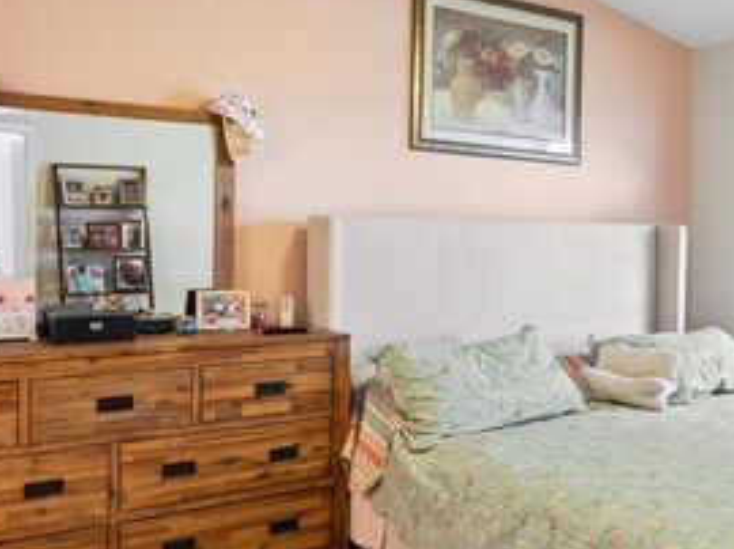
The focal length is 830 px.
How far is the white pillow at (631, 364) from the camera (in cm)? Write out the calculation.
Edge pixels: (594, 357), (677, 365)
Physical size ≈ 36.6 cm
Apparent size = √((677 - 594)² + (365 - 357)²) = 83 px
Distance = focal length × physical size / apparent size = 830 × 36.6 / 83 = 366.0 cm
